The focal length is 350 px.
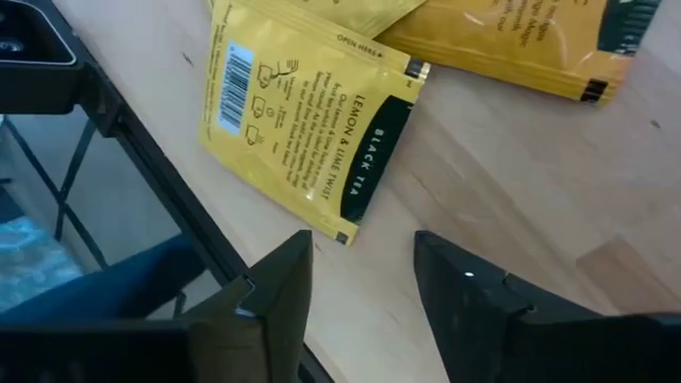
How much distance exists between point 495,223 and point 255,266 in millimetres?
66

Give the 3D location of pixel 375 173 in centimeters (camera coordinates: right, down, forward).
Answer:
(1.0, -0.4, 10.1)

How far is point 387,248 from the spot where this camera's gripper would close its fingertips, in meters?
0.007

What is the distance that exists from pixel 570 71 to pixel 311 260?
8.2 cm

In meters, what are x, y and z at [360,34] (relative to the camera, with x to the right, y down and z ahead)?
(0.006, -0.043, 0.095)

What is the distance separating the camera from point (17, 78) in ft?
0.445

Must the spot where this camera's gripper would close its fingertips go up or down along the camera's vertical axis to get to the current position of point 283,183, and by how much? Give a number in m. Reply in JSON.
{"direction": "up", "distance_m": 0.020}

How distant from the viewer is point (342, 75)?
3.73 inches

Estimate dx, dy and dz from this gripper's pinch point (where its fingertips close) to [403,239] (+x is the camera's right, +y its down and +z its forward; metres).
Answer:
(0.010, -0.002, 0.001)

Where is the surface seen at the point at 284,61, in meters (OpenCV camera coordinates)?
(-0.016, -0.038, 0.102)

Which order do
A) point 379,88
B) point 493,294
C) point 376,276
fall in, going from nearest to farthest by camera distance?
point 493,294 < point 379,88 < point 376,276

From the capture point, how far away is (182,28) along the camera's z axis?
134mm

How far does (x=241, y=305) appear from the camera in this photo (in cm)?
6.1

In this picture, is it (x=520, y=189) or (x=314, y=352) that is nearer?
(x=520, y=189)

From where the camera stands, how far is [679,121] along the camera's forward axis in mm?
76

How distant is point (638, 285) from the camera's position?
0.085 metres

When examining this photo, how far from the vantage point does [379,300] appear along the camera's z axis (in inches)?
4.67

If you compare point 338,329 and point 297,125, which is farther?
point 338,329

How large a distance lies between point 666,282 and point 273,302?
9.2 centimetres

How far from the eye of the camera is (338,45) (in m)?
0.094

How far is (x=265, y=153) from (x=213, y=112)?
27mm

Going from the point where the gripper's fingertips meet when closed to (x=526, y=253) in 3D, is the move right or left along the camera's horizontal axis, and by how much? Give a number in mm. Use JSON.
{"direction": "right", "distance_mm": 41}

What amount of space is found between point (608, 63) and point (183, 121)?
0.466ft

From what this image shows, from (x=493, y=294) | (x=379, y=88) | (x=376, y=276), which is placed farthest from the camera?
(x=376, y=276)

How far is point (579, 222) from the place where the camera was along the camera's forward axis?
8.8 centimetres
